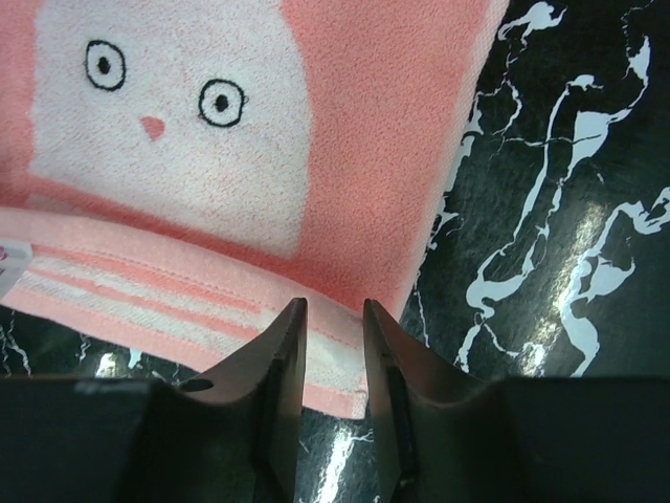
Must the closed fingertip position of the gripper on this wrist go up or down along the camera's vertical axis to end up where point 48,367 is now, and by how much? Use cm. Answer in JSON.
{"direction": "down", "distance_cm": 4.5}

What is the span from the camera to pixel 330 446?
22.0cm

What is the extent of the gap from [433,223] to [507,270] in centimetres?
3.9

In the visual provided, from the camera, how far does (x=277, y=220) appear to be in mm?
179

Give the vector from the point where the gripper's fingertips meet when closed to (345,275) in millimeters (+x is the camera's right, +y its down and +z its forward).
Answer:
(5, -11, 32)

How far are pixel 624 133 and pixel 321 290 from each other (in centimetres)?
13.8

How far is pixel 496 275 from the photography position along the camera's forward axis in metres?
0.181

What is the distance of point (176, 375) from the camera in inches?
8.73

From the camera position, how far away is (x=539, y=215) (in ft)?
0.563

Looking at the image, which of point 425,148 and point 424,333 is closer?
point 425,148

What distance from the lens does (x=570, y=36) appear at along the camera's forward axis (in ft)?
0.500

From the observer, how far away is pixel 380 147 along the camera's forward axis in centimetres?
16.1

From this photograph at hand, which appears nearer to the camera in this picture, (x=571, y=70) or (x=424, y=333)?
(x=571, y=70)

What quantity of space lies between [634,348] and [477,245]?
0.085m

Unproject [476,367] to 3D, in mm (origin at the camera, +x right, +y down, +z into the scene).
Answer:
(66, 53, 195)

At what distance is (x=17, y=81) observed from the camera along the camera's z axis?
0.583ft

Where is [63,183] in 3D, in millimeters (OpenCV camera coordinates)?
(-128, -33, 188)

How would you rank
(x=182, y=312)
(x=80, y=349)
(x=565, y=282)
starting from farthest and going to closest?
(x=80, y=349) → (x=182, y=312) → (x=565, y=282)

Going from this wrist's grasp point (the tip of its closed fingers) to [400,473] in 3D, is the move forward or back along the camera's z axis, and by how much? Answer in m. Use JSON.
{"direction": "back", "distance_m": 0.082}

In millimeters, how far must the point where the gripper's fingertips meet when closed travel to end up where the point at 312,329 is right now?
39

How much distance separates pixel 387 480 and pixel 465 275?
0.376 ft

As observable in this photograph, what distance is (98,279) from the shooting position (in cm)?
19.8

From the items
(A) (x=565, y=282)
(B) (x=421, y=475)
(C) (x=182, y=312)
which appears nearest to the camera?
(B) (x=421, y=475)

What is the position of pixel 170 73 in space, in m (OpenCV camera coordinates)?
(-0.070, -0.075, 0.168)

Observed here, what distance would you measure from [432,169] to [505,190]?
0.034m

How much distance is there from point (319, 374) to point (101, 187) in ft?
0.444

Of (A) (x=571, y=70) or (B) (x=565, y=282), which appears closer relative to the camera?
(A) (x=571, y=70)
